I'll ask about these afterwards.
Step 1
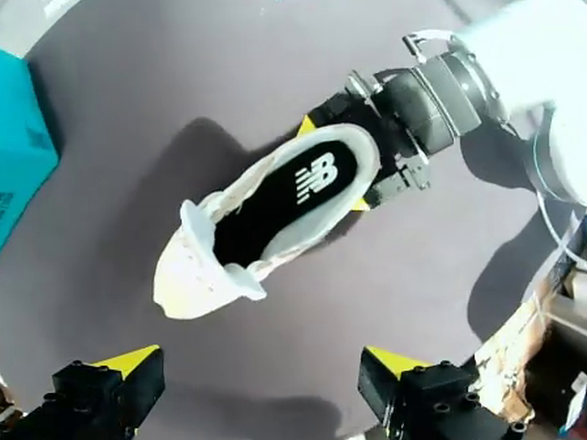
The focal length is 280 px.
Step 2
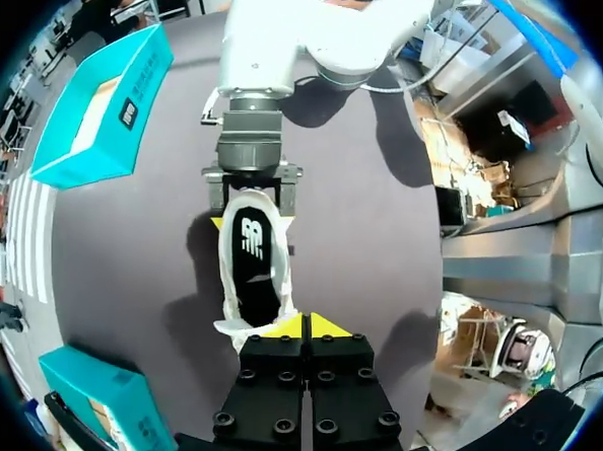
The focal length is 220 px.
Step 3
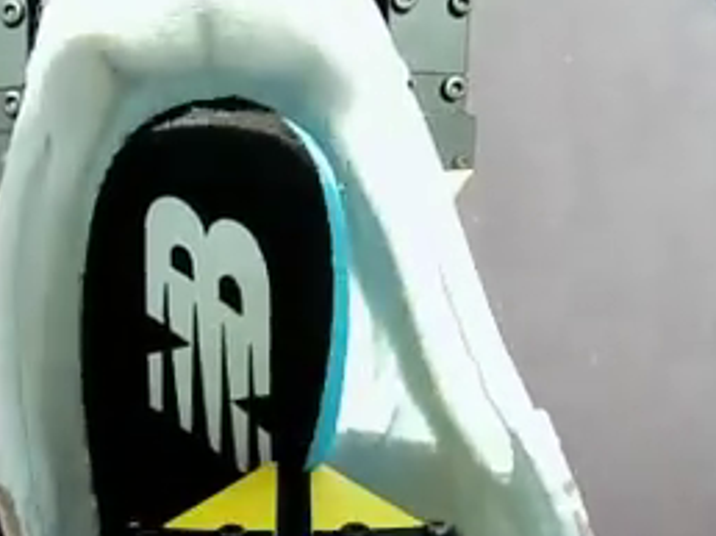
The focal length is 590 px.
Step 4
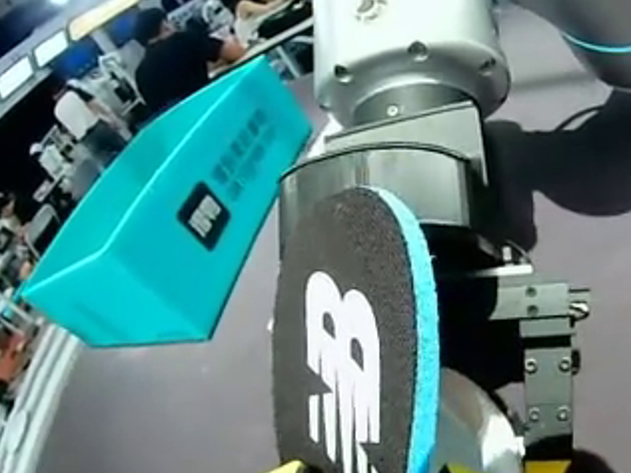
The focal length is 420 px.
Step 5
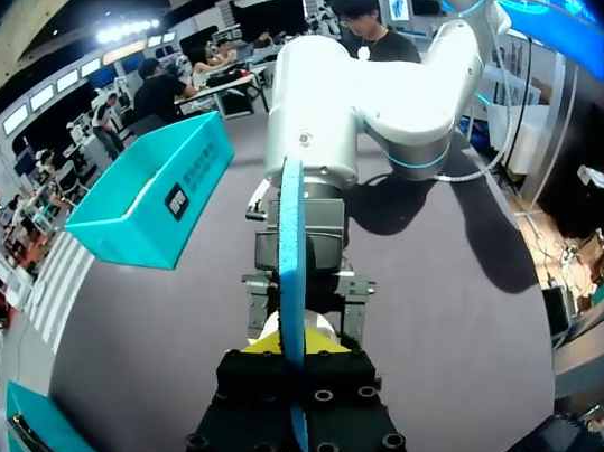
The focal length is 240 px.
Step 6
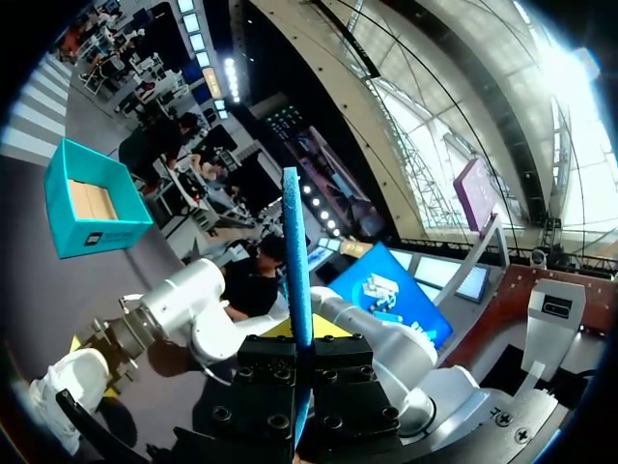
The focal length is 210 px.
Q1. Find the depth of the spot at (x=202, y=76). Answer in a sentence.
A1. The camera is separated from the spot at (x=202, y=76) by 149.4 inches.

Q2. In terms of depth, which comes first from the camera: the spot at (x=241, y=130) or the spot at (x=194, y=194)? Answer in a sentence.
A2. Comparing how far the spot at (x=241, y=130) and the spot at (x=194, y=194) are from the camera, the nearer is the spot at (x=194, y=194).

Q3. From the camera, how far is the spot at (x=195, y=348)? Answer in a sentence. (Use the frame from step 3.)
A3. The camera's distance to the spot at (x=195, y=348) comes out to 4.6 inches.

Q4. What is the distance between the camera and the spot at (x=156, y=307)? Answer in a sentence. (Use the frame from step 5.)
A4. Relative to the camera, the spot at (x=156, y=307) sits at a depth of 13.1 inches.

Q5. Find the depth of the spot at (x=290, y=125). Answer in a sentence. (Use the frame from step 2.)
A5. Relative to the camera, the spot at (x=290, y=125) sits at a depth of 15.1 inches.

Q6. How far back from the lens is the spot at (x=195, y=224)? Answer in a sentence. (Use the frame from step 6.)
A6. The range from the camera to the spot at (x=195, y=224) is 89.6 inches.

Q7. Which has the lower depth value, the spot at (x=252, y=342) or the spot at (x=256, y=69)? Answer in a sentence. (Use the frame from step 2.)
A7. Between the spot at (x=252, y=342) and the spot at (x=256, y=69), the lens is nearest to the spot at (x=252, y=342).

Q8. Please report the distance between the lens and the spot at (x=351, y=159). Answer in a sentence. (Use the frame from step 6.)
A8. The distance between the lens and the spot at (x=351, y=159) is 224.8 inches.

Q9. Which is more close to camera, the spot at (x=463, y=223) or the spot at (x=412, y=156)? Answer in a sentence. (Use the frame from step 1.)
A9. Of the spot at (x=463, y=223) and the spot at (x=412, y=156), the shallower in depth is the spot at (x=412, y=156).

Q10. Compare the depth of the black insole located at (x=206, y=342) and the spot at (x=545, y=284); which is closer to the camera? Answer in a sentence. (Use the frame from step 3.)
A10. Comparing the black insole located at (x=206, y=342) with the spot at (x=545, y=284), the nearer to the camera is the black insole located at (x=206, y=342).

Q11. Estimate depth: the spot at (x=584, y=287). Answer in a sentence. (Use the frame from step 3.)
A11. The z-distance from the camera to the spot at (x=584, y=287) is 7.7 inches.

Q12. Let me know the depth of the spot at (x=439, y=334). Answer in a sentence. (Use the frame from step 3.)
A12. The depth of the spot at (x=439, y=334) is 4.1 inches.

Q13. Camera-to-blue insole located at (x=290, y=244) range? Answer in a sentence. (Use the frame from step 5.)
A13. Seen from the camera, the blue insole located at (x=290, y=244) lies at a depth of 3.1 inches.

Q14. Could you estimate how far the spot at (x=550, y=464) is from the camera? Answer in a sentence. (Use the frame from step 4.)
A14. From the lens, the spot at (x=550, y=464) is about 5.0 inches away.

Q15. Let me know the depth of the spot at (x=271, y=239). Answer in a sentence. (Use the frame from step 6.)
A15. The spot at (x=271, y=239) sits 56.4 inches from the camera.

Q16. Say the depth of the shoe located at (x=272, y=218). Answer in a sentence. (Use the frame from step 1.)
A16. Relative to the camera, the shoe located at (x=272, y=218) sits at a depth of 11.9 inches.

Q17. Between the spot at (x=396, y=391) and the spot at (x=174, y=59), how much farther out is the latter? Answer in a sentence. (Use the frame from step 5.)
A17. Subtracting the depth of the spot at (x=396, y=391) from that of the spot at (x=174, y=59) gives 150.5 inches.

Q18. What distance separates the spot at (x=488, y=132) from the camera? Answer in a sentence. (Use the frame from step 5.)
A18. From where the picture was taken, the spot at (x=488, y=132) is about 63.4 inches away.

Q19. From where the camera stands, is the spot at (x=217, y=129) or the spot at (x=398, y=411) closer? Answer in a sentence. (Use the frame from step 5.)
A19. The nearer to the camera, of the spot at (x=217, y=129) and the spot at (x=398, y=411), is the spot at (x=398, y=411).

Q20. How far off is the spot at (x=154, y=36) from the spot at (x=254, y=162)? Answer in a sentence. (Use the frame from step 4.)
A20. Measured point to point, the spot at (x=254, y=162) and the spot at (x=154, y=36) are 67.1 inches apart.

